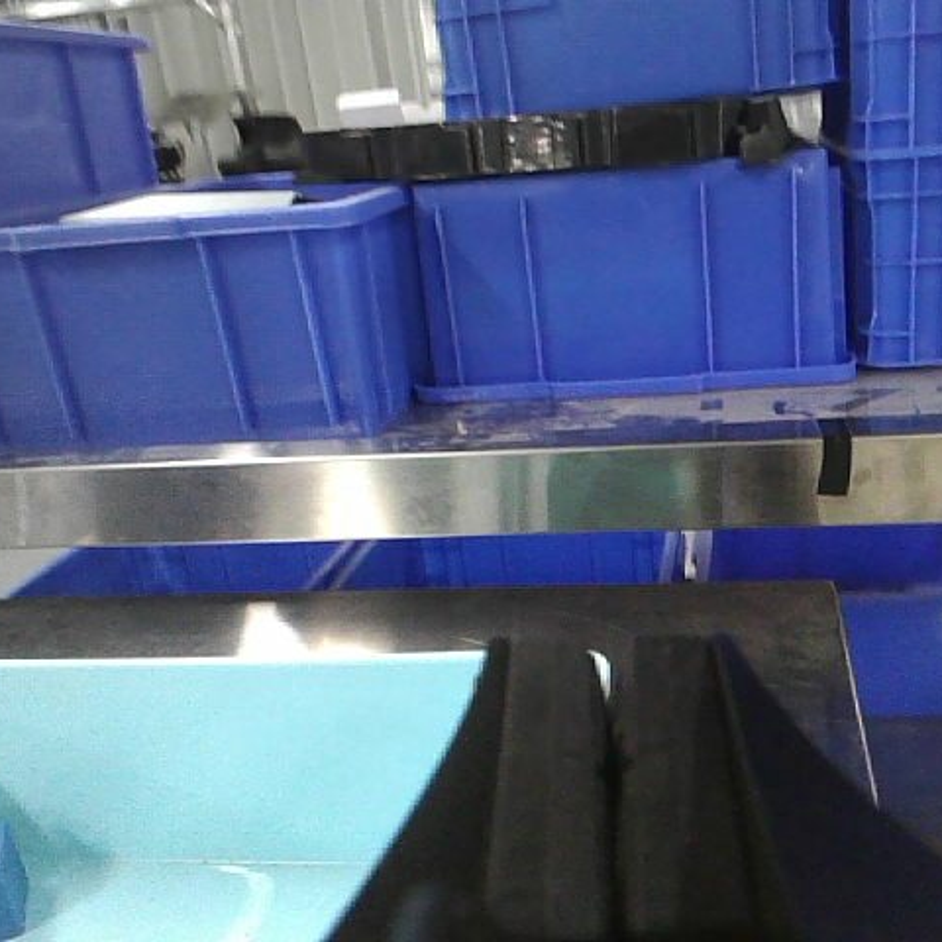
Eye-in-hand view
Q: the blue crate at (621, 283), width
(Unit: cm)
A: 16.8 centimeters
